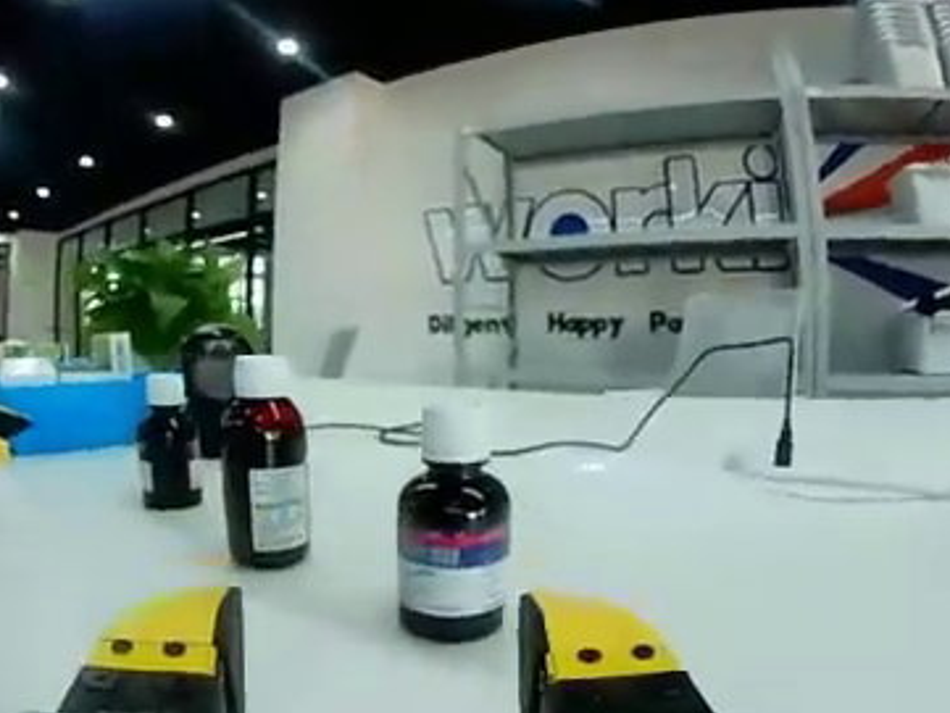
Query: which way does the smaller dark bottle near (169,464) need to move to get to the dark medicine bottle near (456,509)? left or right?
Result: right
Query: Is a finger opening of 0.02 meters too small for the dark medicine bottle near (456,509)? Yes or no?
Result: yes
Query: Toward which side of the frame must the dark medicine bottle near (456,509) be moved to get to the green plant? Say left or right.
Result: left
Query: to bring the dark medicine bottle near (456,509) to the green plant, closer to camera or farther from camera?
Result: farther
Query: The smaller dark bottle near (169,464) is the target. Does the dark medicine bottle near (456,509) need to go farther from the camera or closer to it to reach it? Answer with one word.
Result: farther
